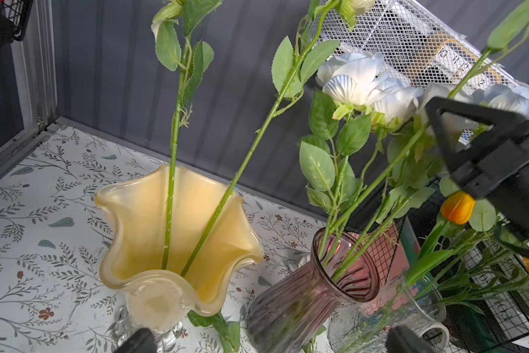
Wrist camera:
[request] If someone accidentally deleted half the image and the yellow vase vanished, which half went, left or right?
[reply] left
[request] Shifting the gripper to the camera's right: is that moving closer to the yellow vase?
[reply] no
